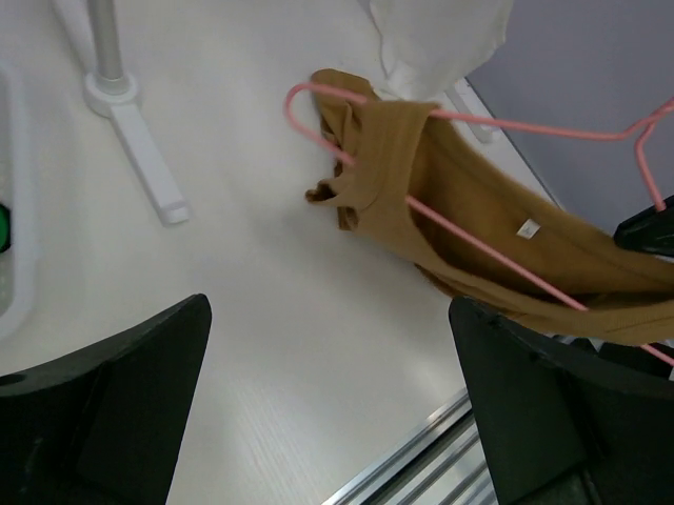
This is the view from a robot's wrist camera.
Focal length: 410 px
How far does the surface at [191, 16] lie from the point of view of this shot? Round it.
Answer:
approx. 58 centimeters
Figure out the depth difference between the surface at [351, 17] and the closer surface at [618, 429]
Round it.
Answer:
approx. 63 centimeters
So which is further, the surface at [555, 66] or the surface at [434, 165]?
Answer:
the surface at [555, 66]
